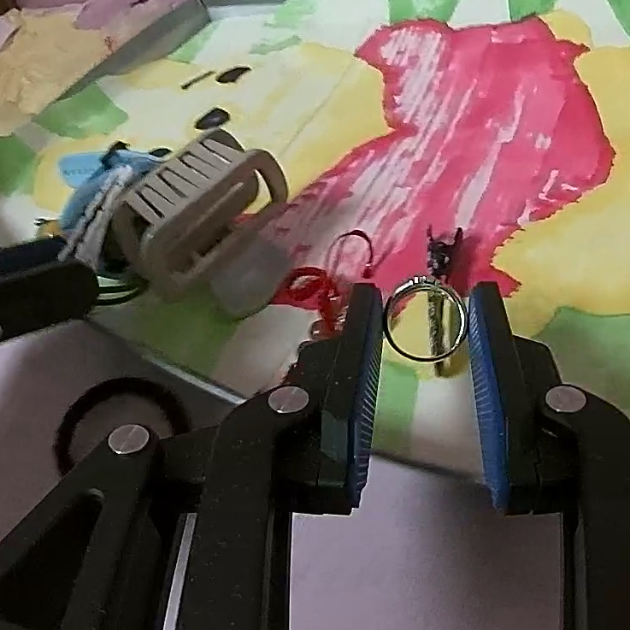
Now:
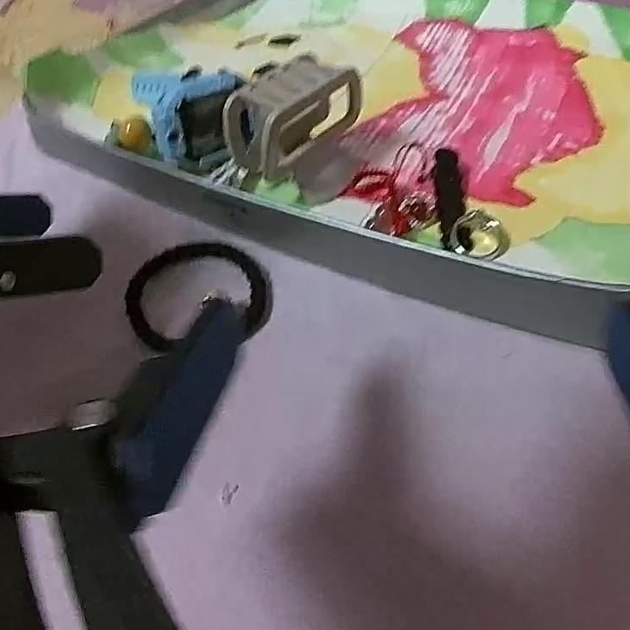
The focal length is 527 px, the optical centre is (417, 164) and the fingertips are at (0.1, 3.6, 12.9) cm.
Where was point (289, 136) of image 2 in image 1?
[194, 242]
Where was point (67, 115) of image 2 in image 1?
[7, 209]
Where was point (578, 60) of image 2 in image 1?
[578, 55]
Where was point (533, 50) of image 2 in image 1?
[522, 48]
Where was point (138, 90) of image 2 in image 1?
[67, 174]
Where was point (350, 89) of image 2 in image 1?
[263, 173]
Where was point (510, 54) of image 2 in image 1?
[493, 57]
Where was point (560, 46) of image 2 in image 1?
[555, 39]
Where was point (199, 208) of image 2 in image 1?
[112, 340]
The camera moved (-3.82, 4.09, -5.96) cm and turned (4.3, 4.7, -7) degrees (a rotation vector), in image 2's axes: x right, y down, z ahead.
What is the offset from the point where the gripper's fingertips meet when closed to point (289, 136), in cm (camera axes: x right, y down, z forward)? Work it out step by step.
Match in image 1: (194, 242)
Lens distortion: noticeable, but triangulation still works here
Corrected for the turn = (194, 242) rotated by (-4.3, -4.7, 7) degrees = (127, 255)
Parallax in x = 127 − 289 = -162 px
Pixels from centre = 127 − 417 = -290 px
Depth = (focal length × move right − pixels from centre × move ahead) ÷ parallax = (527 × (-3.82) − (-290) × (-5.96)) ÷ (-162) = (-2013.14 − 1728.4) ÷ (-162) = -3741.54 ÷ (-162) = 23.1 cm
Right of the camera = (x − centre x) × depth ÷ focal length = (289 − 417) × 23.1 ÷ 527 = -5.6 cm
Down from the camera = (y − centre y) × depth ÷ focal length = (136 − 164) × 23.1 ÷ 527 = -1.2 cm
From the fingertips = (right, down, depth) − fingertips = (-5.6, -1.2, 23.1) − (0.1, 3.6, 12.9) = (-5.7, -4.8, 10.2) cm
Between the fingers? no
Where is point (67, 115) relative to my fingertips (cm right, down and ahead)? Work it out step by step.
Match in image 1: (7, 209)
Lens distortion: too large to triangulate
Depth by eye ≈ 26.8 cm
Right of the camera ≈ -21.2 cm
Down from the camera ≈ -3.0 cm
From the fingertips = (right, down, depth) − fingertips = (-21.2, -3.0, 26.8) − (0.1, 3.6, 12.9) = (-21.3, -6.6, 13.9) cm
Between the fingers? no
